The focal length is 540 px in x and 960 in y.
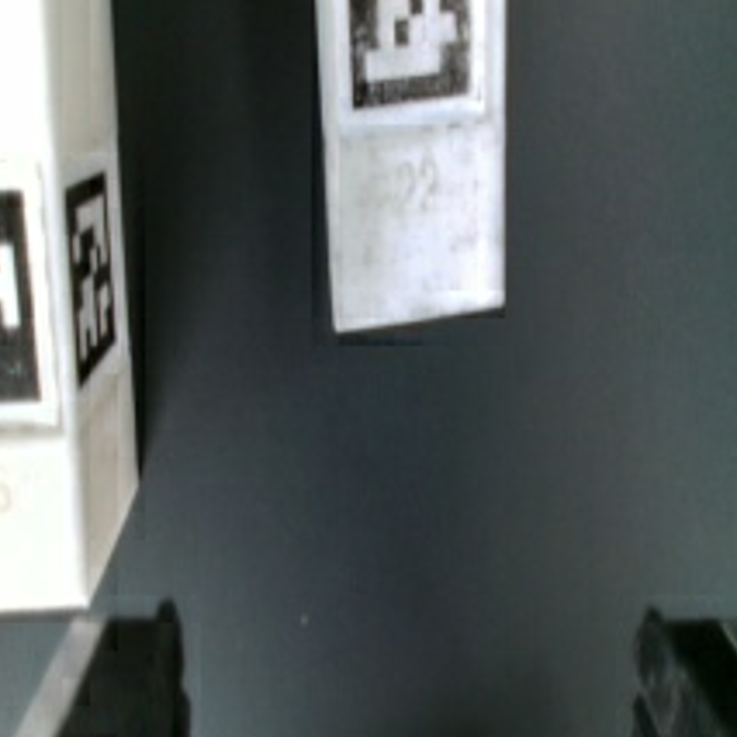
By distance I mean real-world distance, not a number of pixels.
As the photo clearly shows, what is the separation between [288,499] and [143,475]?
3.3 centimetres

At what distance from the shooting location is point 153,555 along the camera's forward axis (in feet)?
0.422

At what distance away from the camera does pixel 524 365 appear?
13.1cm

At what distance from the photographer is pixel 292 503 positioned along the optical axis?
0.426 feet

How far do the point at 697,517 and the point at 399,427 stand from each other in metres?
0.080

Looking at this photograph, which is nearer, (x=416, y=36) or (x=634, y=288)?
(x=416, y=36)

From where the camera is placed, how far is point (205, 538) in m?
0.129

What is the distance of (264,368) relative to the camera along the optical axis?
12.4cm

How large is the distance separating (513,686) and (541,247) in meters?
0.065

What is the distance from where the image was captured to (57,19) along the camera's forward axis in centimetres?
8.6

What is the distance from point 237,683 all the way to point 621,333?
10.5 cm

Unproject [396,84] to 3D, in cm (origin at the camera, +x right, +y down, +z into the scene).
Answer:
(0.5, -2.6, 8.9)

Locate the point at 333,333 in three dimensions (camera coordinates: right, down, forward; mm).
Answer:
(-8, -4, 125)

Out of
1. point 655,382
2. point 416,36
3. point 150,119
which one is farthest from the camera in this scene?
point 655,382

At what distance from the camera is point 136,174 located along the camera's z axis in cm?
11.5

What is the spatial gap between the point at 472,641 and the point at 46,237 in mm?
107

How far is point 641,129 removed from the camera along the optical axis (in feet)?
0.409

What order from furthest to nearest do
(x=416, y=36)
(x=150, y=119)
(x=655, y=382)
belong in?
(x=655, y=382) > (x=150, y=119) > (x=416, y=36)

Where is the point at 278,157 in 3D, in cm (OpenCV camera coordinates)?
(-1.9, -2.6, 11.8)

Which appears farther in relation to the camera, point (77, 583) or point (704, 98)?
point (704, 98)

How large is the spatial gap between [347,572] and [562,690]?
0.061 metres

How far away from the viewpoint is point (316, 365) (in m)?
0.125
